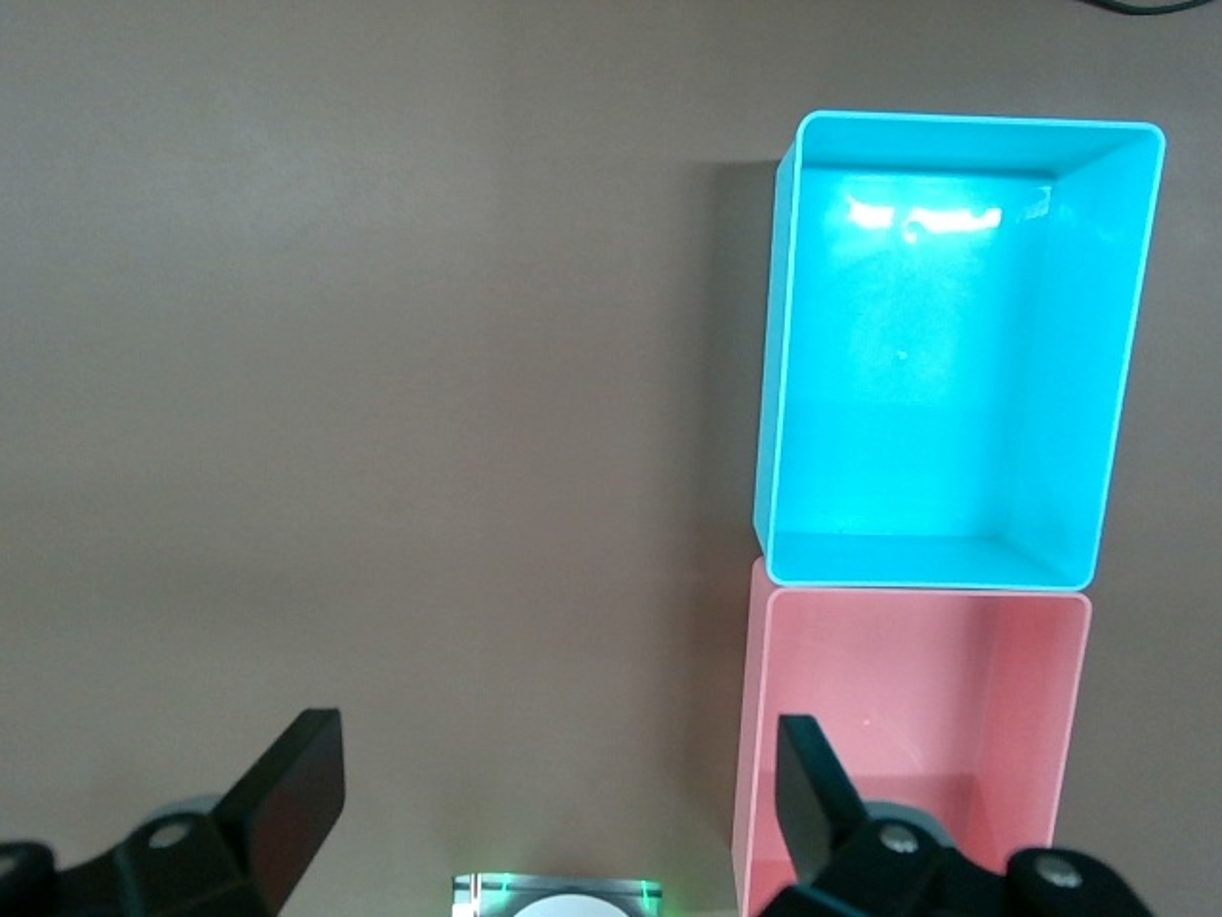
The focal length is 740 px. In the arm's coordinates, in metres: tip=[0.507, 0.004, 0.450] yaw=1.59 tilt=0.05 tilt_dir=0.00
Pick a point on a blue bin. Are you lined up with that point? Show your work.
Blue bin: at (774, 383)
Where the gripper would land: (597, 442)
Offset right in the image ≈ 0.129 m
Offset up in the image ≈ 0.052 m
Image right, in the arm's axes = (cos(yaw), sin(yaw)) = (cos(1.59), sin(1.59)) = (-0.019, 1.000)
Image up, in the arm's axes = (-sin(yaw), cos(yaw)) = (-1.000, -0.019)
Move = offset right * image right + offset up * image up = 0.129 * (-0.019, 1.000) + 0.052 * (-1.000, -0.019) = (-0.054, 0.128) m
New position = tip + move = (0.507, 0.004) + (-0.054, 0.128) = (0.453, 0.132) m
Distance to move = sqrt((-0.054)^2 + 0.128^2) = 0.139 m
Lined up (within 0.02 m)? 0.139 >= 0.02, so no
